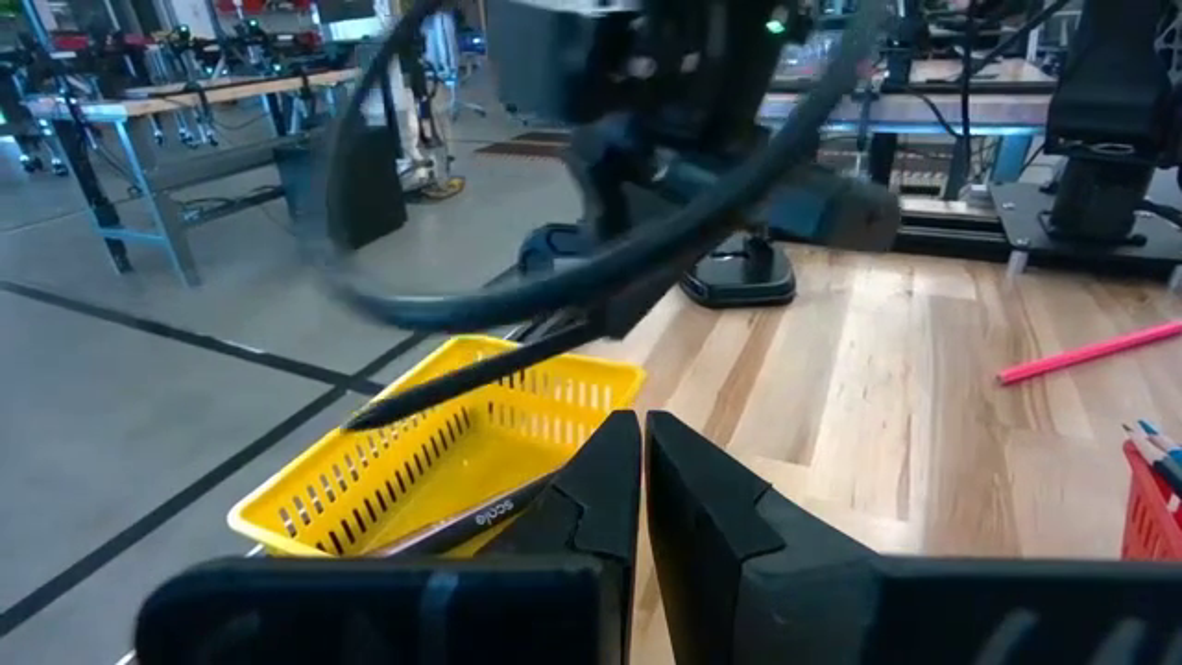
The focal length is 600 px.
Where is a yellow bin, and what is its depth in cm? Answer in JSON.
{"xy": [375, 483], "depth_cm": 27.6}
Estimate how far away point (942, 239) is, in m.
0.529
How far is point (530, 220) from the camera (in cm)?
344.0
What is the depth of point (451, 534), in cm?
26.0
